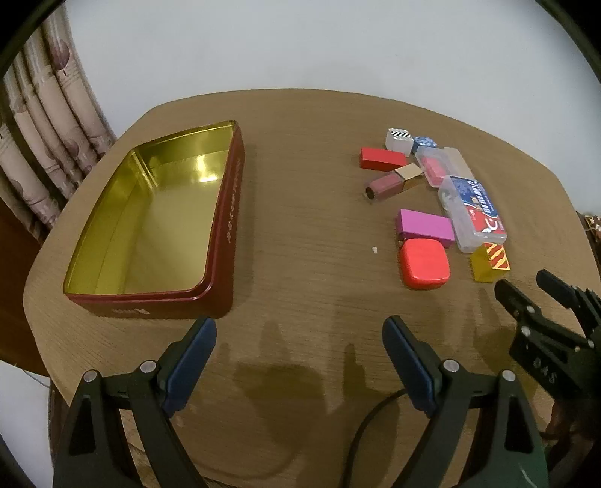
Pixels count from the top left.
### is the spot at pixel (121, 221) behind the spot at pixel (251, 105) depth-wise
No

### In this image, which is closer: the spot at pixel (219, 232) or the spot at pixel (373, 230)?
The spot at pixel (219, 232)

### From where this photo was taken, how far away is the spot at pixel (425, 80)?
Around 340 millimetres

